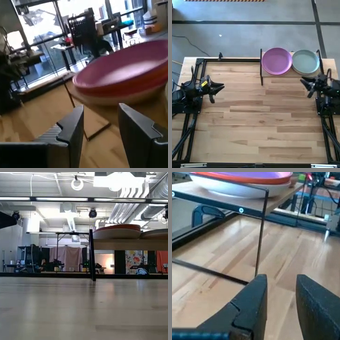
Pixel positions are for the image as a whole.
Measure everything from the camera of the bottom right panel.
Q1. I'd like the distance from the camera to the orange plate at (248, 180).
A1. About 35 centimeters

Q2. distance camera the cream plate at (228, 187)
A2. About 34 centimeters

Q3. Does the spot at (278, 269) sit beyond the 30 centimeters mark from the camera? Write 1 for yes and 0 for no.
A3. 1

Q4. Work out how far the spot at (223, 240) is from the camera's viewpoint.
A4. About 59 centimeters

